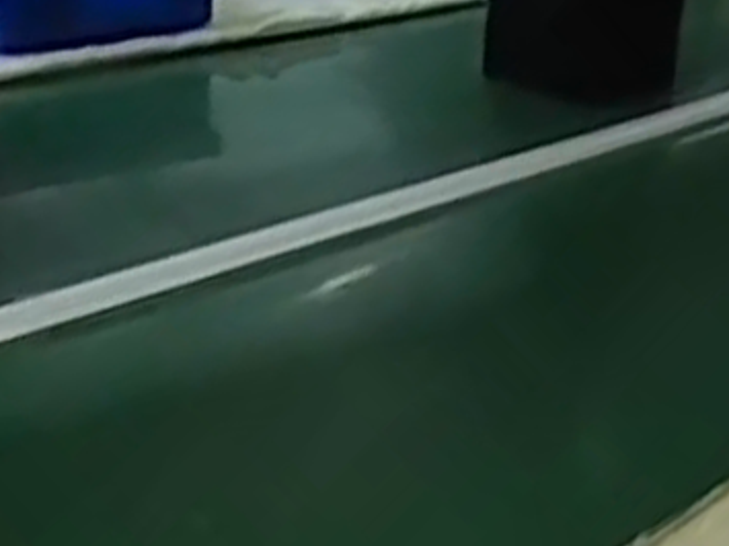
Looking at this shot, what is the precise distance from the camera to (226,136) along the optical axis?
63.70 inches

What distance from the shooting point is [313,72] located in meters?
1.707

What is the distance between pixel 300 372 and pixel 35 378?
0.232 m

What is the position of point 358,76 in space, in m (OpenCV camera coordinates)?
(-0.005, -0.225, 1.745)

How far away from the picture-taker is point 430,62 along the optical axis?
1.765 meters

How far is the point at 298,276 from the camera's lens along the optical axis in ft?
4.423

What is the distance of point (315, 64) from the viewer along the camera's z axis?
1.703 m

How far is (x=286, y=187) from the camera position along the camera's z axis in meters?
1.675

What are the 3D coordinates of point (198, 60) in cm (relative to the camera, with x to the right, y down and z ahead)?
(-16.8, -21.9, 159.3)

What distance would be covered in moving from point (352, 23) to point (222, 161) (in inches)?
8.62

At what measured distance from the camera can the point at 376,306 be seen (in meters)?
1.375

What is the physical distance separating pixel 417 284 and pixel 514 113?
29.5 centimetres

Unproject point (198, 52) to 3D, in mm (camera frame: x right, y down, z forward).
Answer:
(-168, -228, 1595)

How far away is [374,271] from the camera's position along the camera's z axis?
1.359 m

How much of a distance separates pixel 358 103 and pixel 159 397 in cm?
52.6

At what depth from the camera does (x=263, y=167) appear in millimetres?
1655

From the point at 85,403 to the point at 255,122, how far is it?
0.438m

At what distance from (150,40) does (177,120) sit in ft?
0.272
